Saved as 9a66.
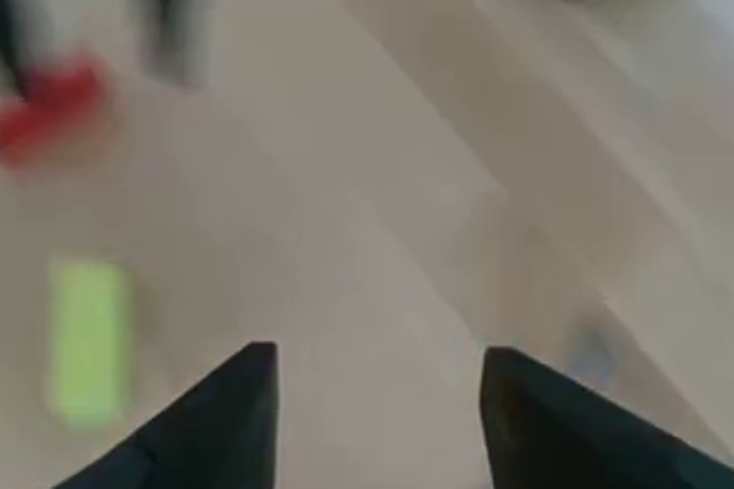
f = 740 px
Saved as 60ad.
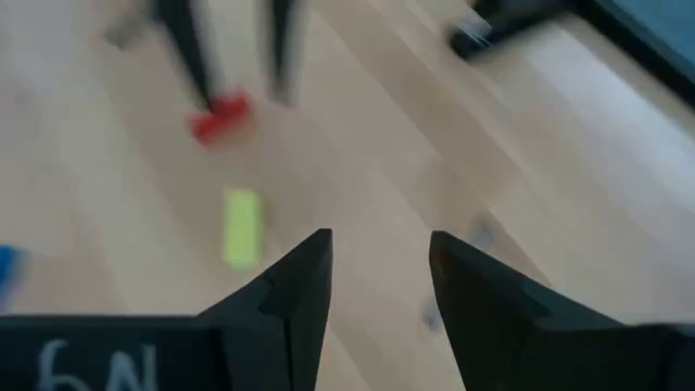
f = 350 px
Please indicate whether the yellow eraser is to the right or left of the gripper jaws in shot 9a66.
left
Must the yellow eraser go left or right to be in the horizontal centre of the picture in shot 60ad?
right
